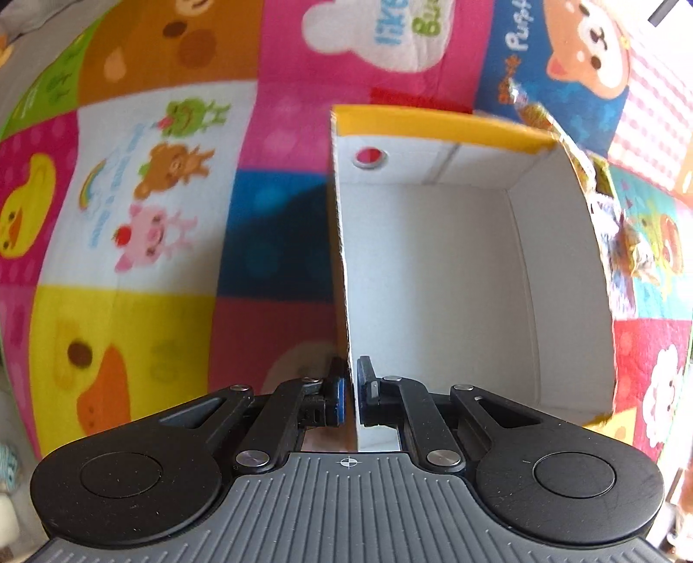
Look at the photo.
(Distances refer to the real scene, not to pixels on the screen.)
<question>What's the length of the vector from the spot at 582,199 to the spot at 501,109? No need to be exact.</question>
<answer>About 0.16 meters.</answer>
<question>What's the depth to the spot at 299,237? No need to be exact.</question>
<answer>About 0.22 meters.</answer>
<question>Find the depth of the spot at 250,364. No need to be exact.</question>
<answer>About 0.19 meters.</answer>
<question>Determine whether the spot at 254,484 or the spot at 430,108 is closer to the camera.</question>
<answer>The spot at 254,484.</answer>
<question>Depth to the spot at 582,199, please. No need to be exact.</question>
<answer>About 0.15 meters.</answer>
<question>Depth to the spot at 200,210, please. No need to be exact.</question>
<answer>About 0.21 meters.</answer>
